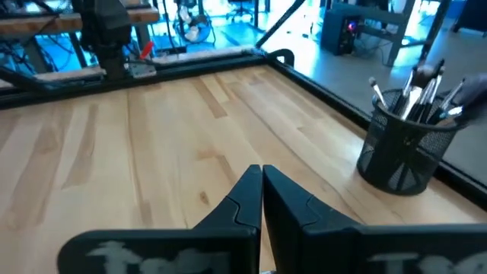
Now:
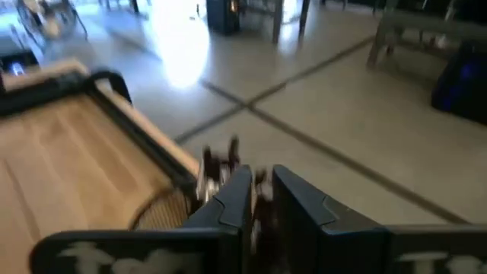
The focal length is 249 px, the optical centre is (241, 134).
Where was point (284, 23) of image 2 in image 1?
[404, 45]
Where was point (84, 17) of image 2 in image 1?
[214, 27]
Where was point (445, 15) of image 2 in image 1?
out of view
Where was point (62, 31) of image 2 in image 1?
[198, 37]
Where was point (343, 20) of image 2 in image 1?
[482, 48]
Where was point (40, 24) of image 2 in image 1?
[183, 31]
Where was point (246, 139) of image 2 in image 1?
hidden
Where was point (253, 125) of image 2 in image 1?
hidden
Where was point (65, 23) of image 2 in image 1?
[200, 31]
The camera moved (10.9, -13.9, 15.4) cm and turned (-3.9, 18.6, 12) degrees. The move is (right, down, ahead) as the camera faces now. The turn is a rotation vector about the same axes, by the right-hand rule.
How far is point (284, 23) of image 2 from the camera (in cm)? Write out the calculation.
In image 1: (404, 45)
Lens distortion: small
Corrected for the turn = (404, 45) rotated by (3.9, -18.6, -12) degrees = (289, 17)
Shift in y = 17 - 23 = -6 px, too small to triangulate
Depth: about 312.0 cm
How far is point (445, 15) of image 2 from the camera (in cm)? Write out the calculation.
In image 1: out of view, so can't triangulate
Depth: about 200.7 cm
